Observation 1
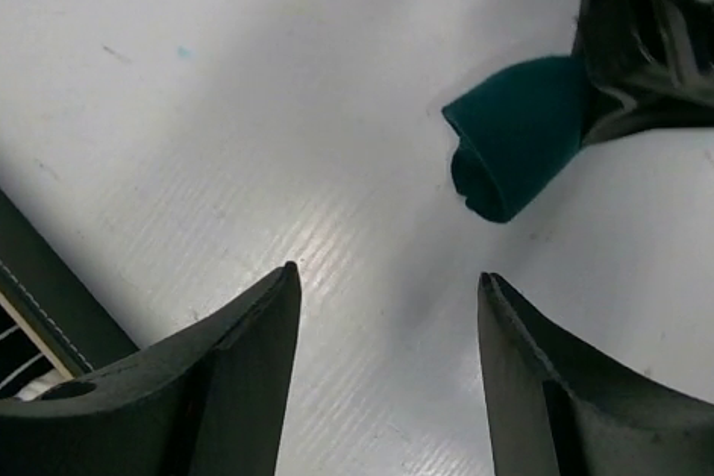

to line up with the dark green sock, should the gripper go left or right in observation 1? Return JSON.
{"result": "right"}
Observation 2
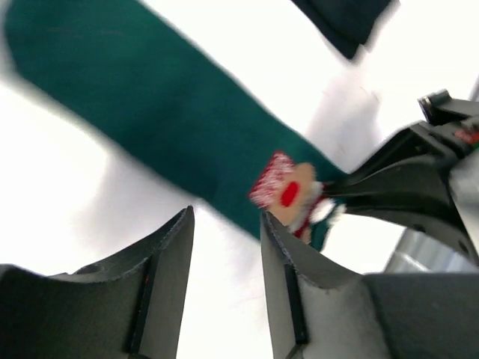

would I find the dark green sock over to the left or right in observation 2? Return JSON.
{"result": "left"}
